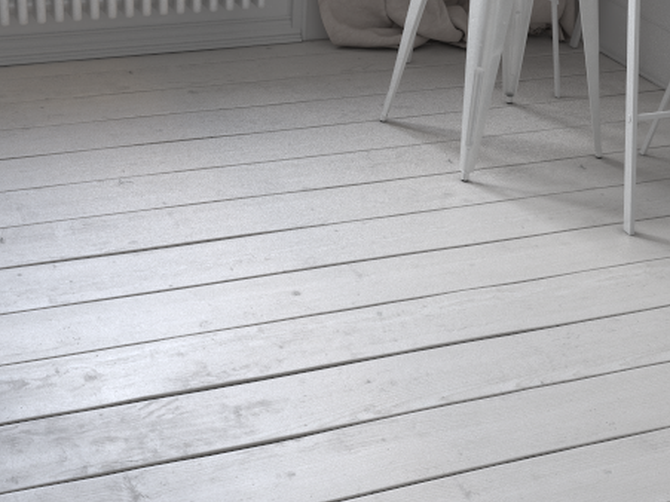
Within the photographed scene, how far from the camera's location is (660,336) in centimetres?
249

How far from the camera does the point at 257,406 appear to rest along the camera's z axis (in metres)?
2.21

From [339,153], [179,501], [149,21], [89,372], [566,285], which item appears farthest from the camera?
[149,21]

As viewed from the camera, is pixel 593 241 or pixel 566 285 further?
pixel 593 241

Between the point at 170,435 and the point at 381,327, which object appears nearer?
the point at 170,435

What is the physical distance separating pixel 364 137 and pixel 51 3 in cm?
94

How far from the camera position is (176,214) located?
2.83 m

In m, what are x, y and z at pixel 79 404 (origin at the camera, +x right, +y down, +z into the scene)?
(-0.42, 0.25, 2.18)

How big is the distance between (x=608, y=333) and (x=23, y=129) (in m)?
1.52

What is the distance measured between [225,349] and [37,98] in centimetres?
130

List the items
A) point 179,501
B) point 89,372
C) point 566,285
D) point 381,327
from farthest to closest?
point 566,285, point 381,327, point 89,372, point 179,501

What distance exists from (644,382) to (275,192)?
38.9 inches

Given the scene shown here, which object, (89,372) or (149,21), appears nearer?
(89,372)

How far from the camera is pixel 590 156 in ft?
10.6

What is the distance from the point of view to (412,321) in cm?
248

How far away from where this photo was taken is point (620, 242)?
9.28 feet

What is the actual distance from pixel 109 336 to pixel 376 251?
623mm

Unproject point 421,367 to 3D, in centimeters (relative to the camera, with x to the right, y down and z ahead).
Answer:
(15, 21, 234)

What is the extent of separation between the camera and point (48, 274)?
101 inches

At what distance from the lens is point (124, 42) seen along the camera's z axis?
3.70m

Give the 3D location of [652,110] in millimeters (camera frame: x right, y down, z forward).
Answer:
(858, -379, 3546)

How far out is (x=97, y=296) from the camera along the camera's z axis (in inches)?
98.6

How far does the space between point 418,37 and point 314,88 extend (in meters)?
0.47
